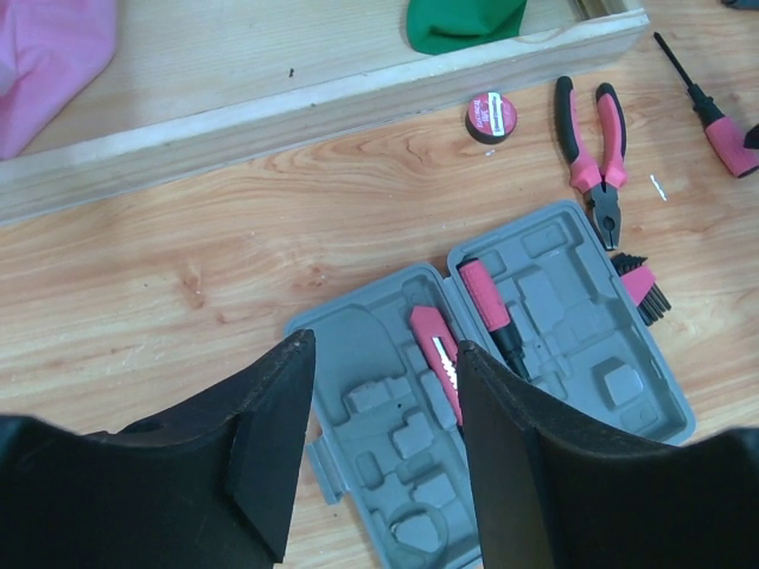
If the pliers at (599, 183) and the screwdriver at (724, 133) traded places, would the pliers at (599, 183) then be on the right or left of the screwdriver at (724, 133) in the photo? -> Right.
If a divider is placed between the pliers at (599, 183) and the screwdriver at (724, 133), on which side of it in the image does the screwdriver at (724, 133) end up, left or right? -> Right.
